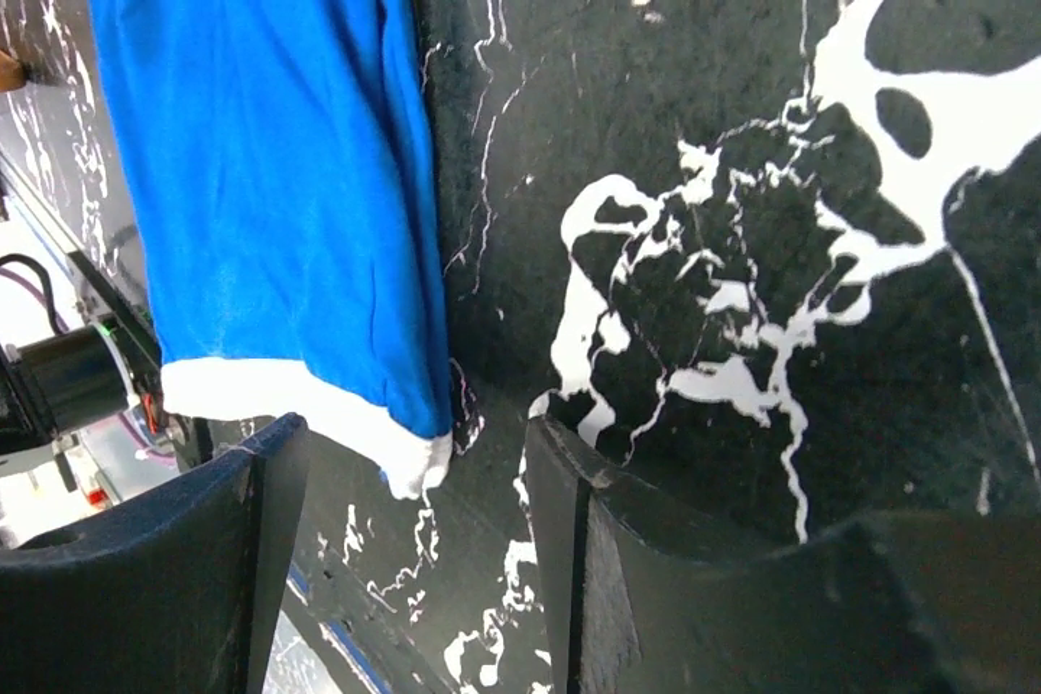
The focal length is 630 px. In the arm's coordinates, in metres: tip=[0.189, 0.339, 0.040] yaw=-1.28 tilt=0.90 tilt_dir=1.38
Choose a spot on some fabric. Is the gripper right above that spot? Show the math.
Fabric: at (268, 116)
Going straight down, the gripper lands at: (487, 389)
Error right in the image ~ -0.075 m
Error up in the image ~ 0.061 m
Image right, in the arm's axes = (cos(yaw), sin(yaw)) = (cos(-1.28), sin(-1.28)) = (0.287, -0.958)
Image up, in the arm's axes = (-sin(yaw), cos(yaw)) = (0.958, 0.287)
Move = error right * image right + error up * image up = -0.075 * (0.287, -0.958) + 0.061 * (0.958, 0.287) = (0.037, 0.089) m
Goal = tip + move = (0.189, 0.339) + (0.037, 0.089) = (0.226, 0.428) m
Length of the move = sqrt(0.037**2 + 0.089**2) = 0.096 m
Lined up (within 0.02 m)? 0.096 >= 0.02, so no
